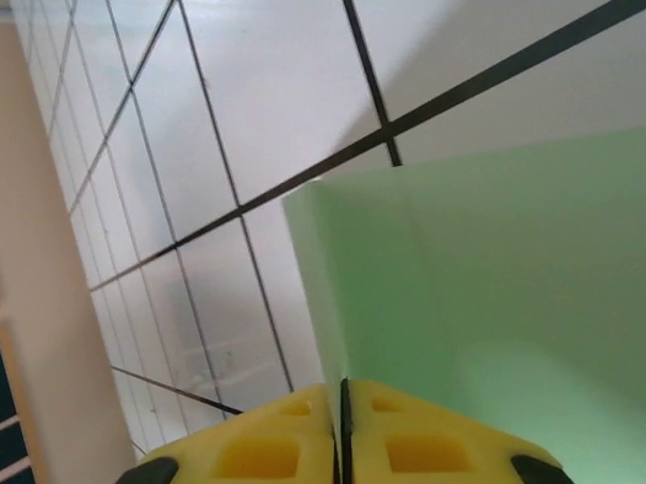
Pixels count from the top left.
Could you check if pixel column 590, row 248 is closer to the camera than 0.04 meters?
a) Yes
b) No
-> b
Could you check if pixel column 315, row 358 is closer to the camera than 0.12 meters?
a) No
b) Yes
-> a
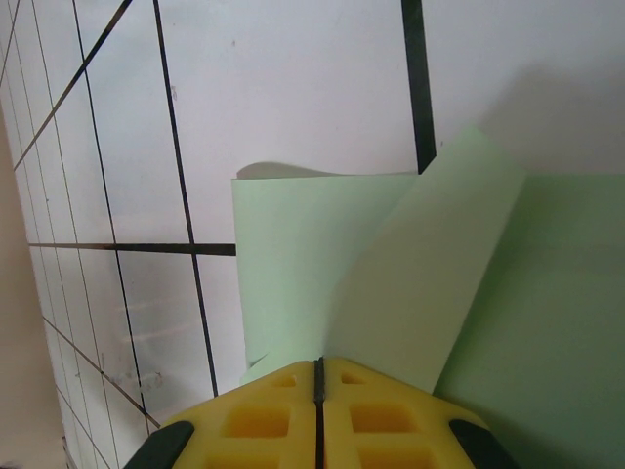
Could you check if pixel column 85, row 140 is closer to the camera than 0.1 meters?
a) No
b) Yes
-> a
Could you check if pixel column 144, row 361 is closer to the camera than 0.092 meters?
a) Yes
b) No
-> b
